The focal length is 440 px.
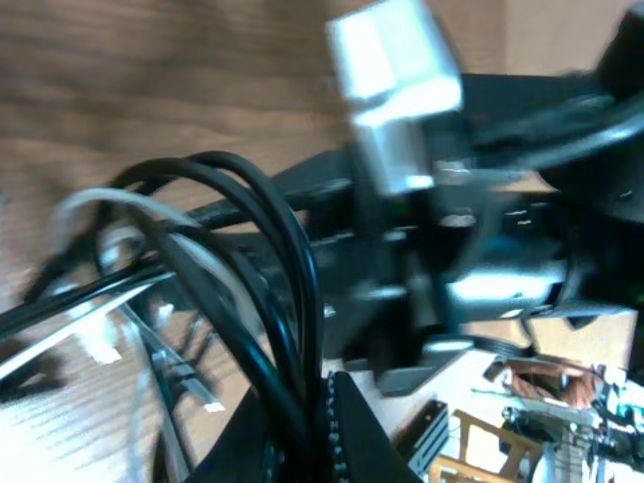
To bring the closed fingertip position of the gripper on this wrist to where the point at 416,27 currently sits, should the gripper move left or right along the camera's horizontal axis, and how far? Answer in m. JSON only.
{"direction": "right", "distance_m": 0.028}

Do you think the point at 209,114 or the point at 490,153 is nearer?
the point at 490,153

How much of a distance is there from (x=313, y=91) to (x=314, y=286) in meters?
0.322

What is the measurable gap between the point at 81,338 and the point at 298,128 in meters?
0.231

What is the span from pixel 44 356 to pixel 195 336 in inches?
3.73

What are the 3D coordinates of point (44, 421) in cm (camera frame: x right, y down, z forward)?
(-15.0, 9.8, 22.8)

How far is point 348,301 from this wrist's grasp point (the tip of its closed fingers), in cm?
5.4

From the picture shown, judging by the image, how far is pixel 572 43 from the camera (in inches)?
28.61

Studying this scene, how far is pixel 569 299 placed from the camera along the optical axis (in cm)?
17.7

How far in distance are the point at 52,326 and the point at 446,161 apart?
0.216 meters

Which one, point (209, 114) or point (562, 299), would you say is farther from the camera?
point (209, 114)

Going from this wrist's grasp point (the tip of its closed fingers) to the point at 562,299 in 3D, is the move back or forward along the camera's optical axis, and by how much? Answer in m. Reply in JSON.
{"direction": "forward", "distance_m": 0.082}

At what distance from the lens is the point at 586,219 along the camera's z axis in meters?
0.171

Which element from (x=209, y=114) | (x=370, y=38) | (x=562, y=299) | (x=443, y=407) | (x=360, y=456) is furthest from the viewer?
(x=443, y=407)

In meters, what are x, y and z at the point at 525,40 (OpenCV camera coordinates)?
(0.353, -0.349, 0.767)

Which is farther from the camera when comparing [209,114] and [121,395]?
[209,114]

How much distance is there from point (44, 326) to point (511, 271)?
0.225 metres

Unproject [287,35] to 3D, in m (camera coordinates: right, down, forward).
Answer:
(-0.028, -0.168, 0.353)

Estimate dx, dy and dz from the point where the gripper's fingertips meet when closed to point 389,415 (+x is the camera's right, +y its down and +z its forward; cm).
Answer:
(8.6, 17.7, 43.6)

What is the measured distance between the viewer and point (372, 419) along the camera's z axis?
0.235 ft

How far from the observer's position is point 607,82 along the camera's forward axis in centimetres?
14.7

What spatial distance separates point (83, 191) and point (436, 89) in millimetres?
204

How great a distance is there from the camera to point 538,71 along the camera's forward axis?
0.766m

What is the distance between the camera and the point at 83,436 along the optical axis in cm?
24.5

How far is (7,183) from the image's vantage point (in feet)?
0.681

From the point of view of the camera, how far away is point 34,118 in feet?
0.706

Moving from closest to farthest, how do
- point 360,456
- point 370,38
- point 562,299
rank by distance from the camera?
1. point 360,456
2. point 370,38
3. point 562,299
